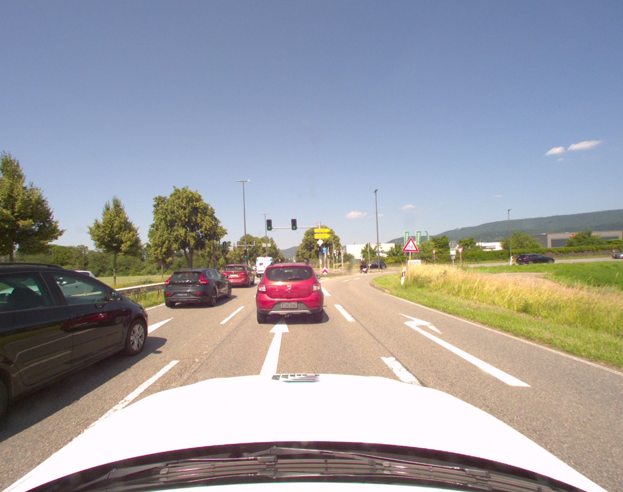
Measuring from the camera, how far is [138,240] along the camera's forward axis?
3394 cm

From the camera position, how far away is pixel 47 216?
2220 cm

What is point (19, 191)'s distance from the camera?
20.2 metres

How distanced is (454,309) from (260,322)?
566cm

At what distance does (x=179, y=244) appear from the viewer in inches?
2046

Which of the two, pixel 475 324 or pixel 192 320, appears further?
pixel 192 320

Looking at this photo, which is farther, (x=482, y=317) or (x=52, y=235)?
(x=52, y=235)

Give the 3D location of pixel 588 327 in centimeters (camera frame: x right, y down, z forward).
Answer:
(621, 184, 699)

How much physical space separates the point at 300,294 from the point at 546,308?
6.74 m

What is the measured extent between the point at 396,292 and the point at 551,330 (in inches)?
292

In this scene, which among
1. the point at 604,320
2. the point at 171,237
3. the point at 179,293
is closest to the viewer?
the point at 604,320

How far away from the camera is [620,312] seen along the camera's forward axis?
7.13m

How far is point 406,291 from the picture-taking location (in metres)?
14.1

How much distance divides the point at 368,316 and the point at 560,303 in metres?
5.00

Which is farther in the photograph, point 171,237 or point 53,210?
point 171,237

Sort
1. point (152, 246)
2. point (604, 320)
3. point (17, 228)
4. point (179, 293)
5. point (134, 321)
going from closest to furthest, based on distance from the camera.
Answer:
point (134, 321)
point (604, 320)
point (179, 293)
point (17, 228)
point (152, 246)

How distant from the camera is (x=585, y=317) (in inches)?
294

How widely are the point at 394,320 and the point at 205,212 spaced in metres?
55.3

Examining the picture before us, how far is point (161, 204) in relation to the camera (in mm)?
53500

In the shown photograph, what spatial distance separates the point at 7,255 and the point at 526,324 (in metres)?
30.1

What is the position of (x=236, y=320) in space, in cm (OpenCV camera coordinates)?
(-204, 201, 771)

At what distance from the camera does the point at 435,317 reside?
7.96 meters

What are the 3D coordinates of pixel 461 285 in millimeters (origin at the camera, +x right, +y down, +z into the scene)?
(6402, 1723, 13093)
